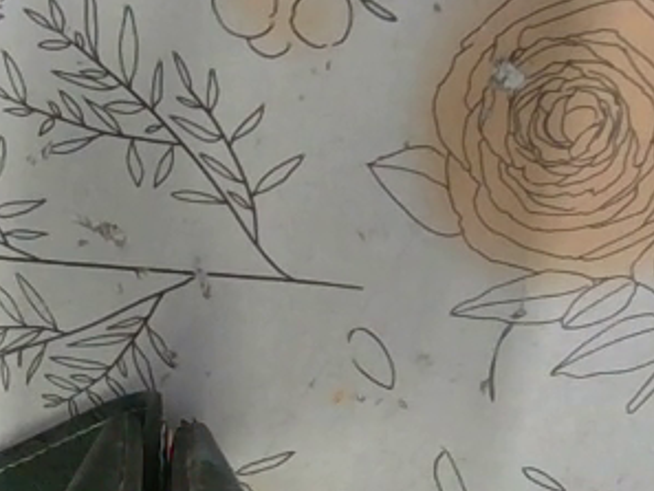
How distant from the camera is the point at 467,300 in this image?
0.470ft

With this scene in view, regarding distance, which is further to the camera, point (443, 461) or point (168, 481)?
point (443, 461)

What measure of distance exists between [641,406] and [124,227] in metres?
0.081

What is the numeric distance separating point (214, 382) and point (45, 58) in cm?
5.4

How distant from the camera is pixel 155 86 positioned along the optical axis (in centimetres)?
13.5

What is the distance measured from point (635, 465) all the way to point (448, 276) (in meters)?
0.041

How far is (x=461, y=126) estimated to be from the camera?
0.449 ft

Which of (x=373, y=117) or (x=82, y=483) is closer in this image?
(x=82, y=483)

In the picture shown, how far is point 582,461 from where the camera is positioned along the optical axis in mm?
150

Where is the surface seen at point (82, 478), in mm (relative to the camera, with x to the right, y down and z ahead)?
(-30, 28, 111)

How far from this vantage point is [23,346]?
14.4 cm

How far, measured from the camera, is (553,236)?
14.1 cm

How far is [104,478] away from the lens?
110mm

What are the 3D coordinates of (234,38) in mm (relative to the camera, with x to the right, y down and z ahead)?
(-13, -28, 134)

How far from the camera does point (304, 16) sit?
0.133m

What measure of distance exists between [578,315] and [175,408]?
61mm

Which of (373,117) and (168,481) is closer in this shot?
(168,481)

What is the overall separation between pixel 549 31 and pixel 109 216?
0.065 meters

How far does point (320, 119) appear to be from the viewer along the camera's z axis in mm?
136

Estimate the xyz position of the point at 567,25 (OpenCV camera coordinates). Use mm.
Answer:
(30, -28, 134)

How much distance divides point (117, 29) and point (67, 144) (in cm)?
1.8
